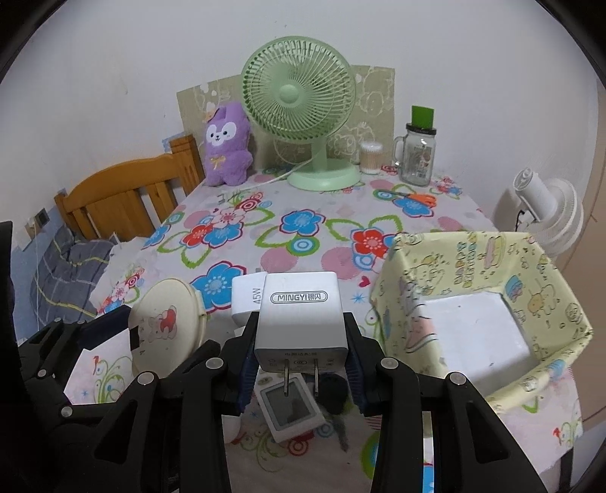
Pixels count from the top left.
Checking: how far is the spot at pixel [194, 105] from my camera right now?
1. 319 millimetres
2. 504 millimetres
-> 2
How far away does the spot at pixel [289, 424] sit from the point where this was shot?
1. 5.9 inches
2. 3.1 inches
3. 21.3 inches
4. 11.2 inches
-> 1
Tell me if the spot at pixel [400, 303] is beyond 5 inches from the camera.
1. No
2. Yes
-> 2
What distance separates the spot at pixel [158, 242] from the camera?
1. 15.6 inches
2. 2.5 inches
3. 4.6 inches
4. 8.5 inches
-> 1
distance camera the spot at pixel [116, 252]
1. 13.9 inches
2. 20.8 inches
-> 2
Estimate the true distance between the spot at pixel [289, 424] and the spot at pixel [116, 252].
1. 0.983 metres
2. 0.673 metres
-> 2
